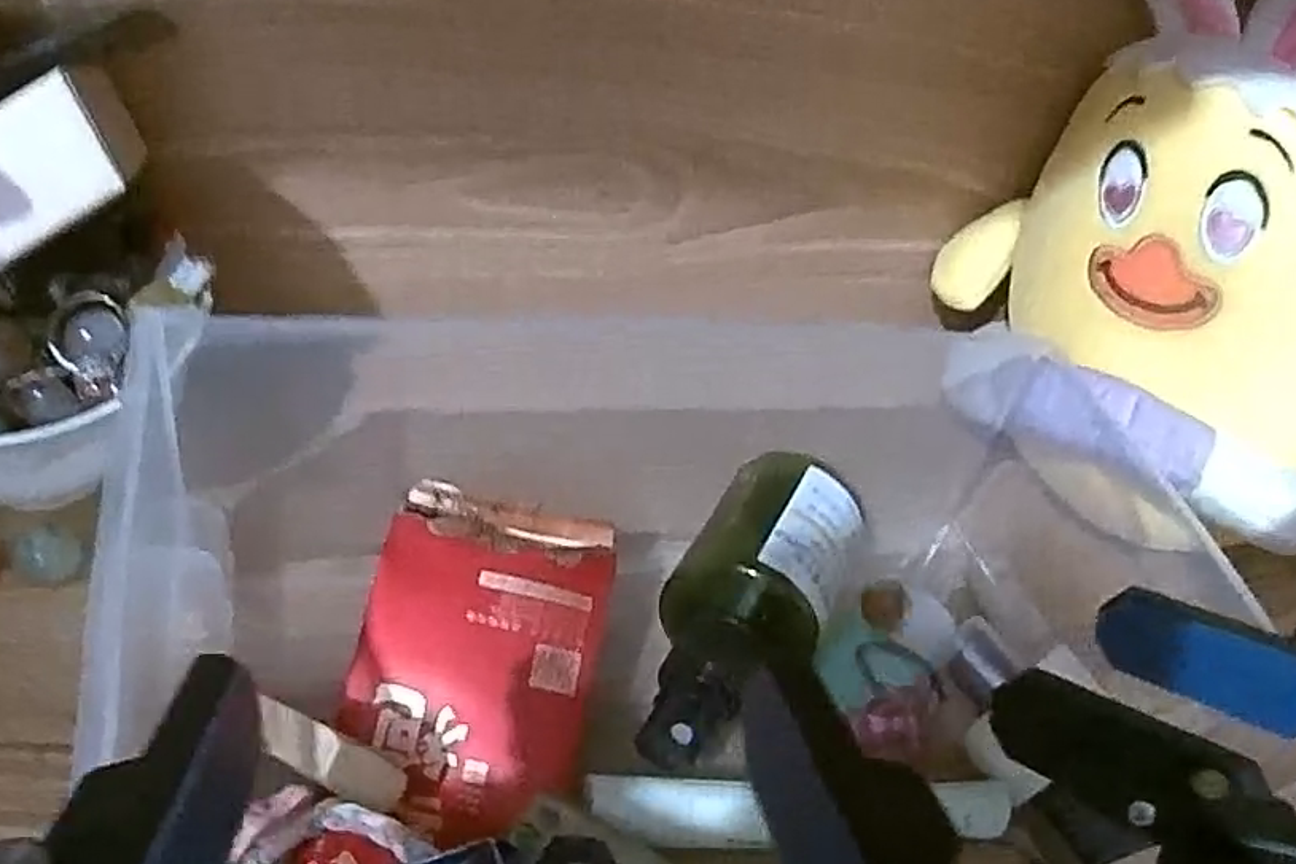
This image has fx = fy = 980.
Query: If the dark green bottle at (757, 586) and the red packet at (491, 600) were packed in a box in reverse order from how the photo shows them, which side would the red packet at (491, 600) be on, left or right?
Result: Right.
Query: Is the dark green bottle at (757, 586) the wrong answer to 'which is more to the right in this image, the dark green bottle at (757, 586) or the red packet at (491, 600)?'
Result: No.
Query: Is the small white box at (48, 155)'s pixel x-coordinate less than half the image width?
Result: Yes.
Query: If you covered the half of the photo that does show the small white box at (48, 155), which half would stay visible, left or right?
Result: Right.
